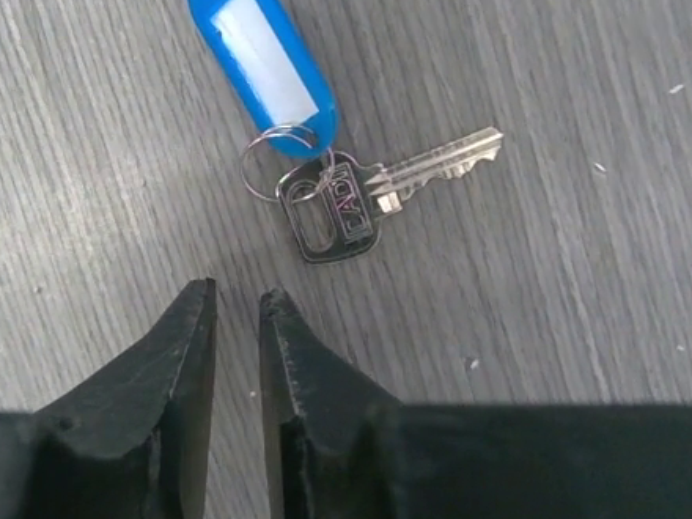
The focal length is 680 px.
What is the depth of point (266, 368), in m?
0.142
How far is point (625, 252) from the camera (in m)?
0.158
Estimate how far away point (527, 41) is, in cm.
15.3
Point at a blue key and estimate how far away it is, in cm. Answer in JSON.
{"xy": [239, 16], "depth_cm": 13.9}
